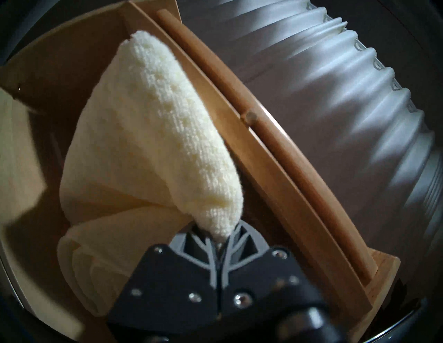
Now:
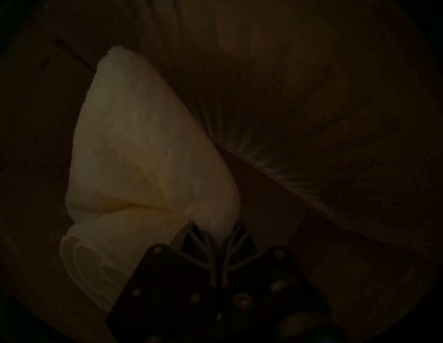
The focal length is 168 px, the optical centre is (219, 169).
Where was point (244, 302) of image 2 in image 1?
on the gripper
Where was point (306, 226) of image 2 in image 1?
hidden
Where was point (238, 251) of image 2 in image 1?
on the gripper
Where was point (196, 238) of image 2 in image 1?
on the gripper
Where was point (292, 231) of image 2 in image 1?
hidden
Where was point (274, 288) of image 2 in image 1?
on the gripper
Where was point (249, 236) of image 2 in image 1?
on the gripper
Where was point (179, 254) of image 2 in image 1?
on the gripper
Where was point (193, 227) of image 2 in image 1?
on the gripper
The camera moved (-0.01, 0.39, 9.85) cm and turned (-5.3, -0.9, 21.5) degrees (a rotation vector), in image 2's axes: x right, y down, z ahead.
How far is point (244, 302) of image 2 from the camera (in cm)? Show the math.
Match in image 1: it moves with the camera, so can't triangulate
Estimated depth: about 4.9 cm
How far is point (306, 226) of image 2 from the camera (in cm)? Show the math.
Match in image 1: hidden, so can't triangulate
Estimated depth: about 30.5 cm
